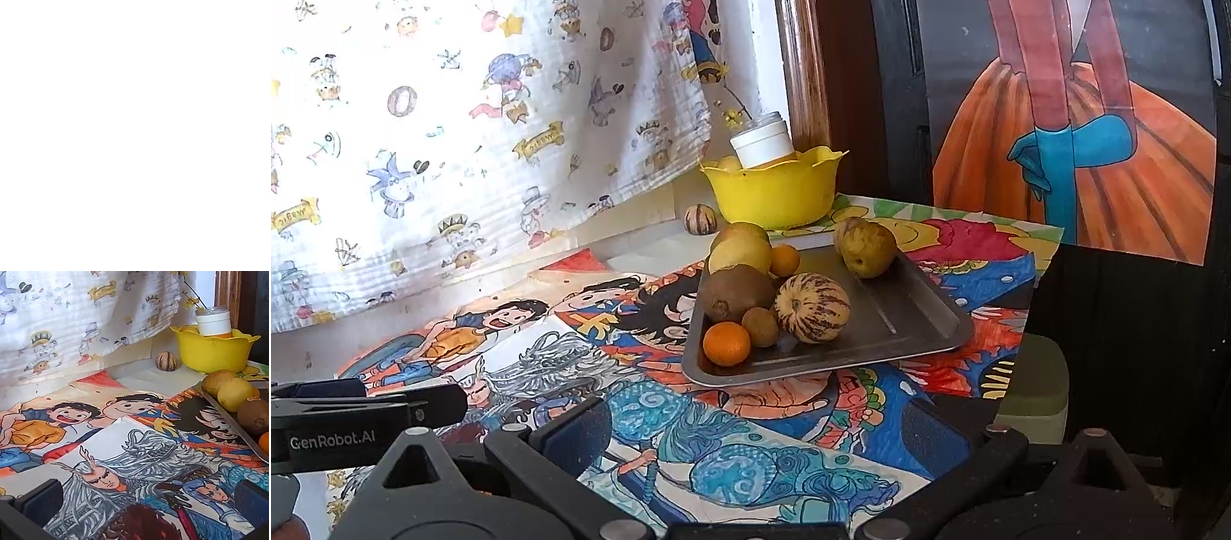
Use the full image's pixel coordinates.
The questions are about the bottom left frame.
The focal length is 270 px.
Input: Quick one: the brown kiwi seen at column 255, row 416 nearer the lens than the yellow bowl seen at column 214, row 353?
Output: Yes
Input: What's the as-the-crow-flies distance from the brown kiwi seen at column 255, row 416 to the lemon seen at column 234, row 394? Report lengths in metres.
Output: 0.079 metres
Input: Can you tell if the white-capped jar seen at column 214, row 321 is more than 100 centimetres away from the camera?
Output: No
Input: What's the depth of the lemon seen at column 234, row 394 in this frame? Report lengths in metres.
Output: 0.399 metres
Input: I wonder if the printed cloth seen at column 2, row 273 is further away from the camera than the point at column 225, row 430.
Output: No
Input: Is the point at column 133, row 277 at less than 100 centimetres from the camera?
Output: Yes
